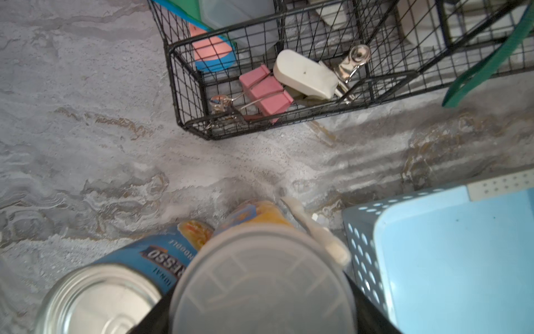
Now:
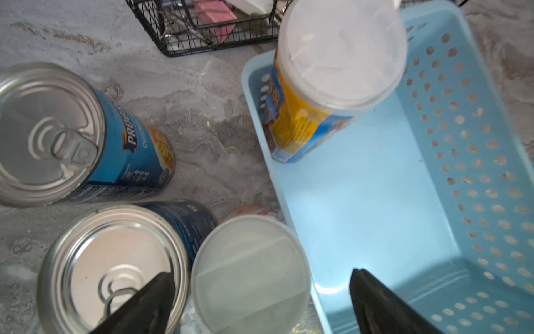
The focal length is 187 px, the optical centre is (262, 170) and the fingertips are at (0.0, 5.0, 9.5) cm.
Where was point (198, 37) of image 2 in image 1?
[246, 124]
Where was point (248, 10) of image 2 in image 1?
[306, 92]
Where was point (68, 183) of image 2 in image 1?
out of view
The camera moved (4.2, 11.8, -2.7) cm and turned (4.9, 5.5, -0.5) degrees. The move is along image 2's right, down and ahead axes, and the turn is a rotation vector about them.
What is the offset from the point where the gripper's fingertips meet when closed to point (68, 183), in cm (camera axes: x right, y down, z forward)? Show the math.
Match in image 1: out of view, so can't triangulate
Depth ~ 11.4 cm
Right of the camera = (x - centre x) * depth / focal length = (68 - 262) * 11.4 / 187 = -11.8 cm
Down from the camera = (y - centre y) * depth / focal length = (183 - 170) * 11.4 / 187 = 0.8 cm
Offset = (right, down, depth) - fingertips = (-11.8, 0.8, 11.4) - (0.0, 5.0, 9.5) = (-11.8, -4.2, 1.9) cm
Between the fingers? no
